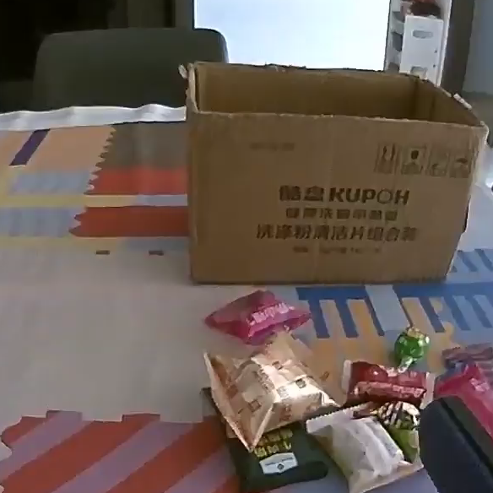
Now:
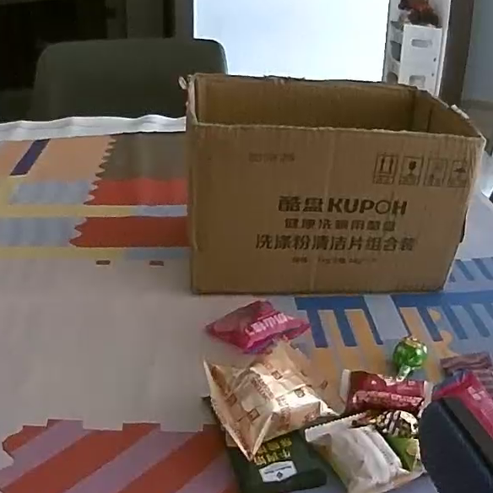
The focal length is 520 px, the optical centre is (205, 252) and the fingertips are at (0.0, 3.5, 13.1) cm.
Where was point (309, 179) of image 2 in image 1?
[310, 168]
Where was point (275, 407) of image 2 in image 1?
[276, 398]
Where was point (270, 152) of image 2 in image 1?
[271, 141]
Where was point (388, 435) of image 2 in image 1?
[390, 426]
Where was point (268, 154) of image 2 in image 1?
[269, 143]
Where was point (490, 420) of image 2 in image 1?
out of view
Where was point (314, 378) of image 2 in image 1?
[315, 369]
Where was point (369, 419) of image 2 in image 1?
[370, 411]
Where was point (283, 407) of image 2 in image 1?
[284, 398]
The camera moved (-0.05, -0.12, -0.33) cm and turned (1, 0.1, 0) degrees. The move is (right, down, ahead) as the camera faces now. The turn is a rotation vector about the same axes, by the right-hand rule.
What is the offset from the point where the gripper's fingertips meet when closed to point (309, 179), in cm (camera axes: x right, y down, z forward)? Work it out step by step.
Same point in image 1: (310, 168)
Lens distortion: small
With the camera's turn undone = (310, 168) rotated by (-1, -0.1, 0) degrees = (309, 177)
Disparity in y = 177 − 179 = -2 px, too small to triangulate
Depth by eye ≈ 37.2 cm
Right of the camera ≈ 7.6 cm
Down from the camera ≈ -5.4 cm
Offset = (right, down, depth) − fingertips = (7.6, -5.4, 37.2) − (0.0, 3.5, 13.1) = (7.6, -8.9, 24.1) cm
Would closing now pinch that exact spot? no
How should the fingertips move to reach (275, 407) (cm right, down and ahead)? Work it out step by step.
Same point in image 1: (276, 398)
Lens distortion: small
With the camera's turn undone = (276, 398) rotated by (-1, -0.1, 0) degrees = (275, 408)
Disparity in y = 408 − 407 = 1 px, too small to triangulate
Depth by eye ≈ 28.1 cm
Right of the camera ≈ 4.0 cm
Down from the camera ≈ 8.7 cm
Offset = (right, down, depth) − fingertips = (4.0, 8.7, 28.1) − (0.0, 3.5, 13.1) = (4.0, 5.2, 15.0) cm
Would closing now pinch that exact spot? no
